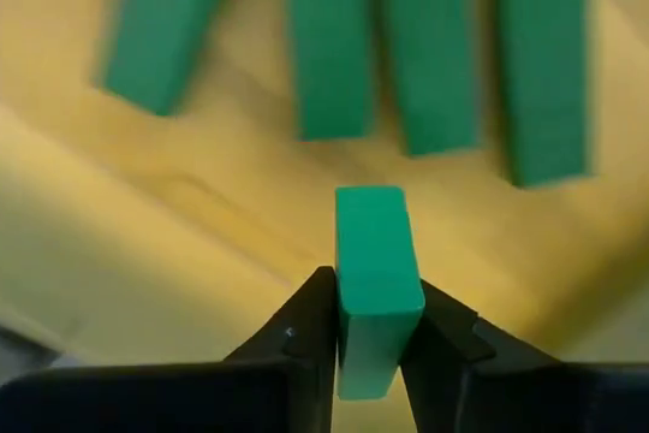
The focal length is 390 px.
how far is the green block at pixel (379, 277) away from the gripper tips
Answer in a sentence.

The straight-line distance between the gripper tips and the green block at pixel (379, 277) is 3.6 cm.

